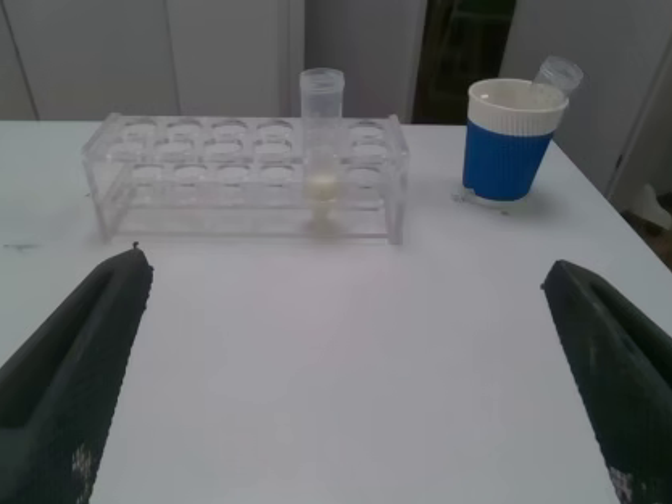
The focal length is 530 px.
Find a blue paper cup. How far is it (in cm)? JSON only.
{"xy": [521, 134], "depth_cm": 40.7}
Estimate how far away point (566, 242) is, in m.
0.416
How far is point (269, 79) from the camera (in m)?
1.074
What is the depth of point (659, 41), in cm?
131.7
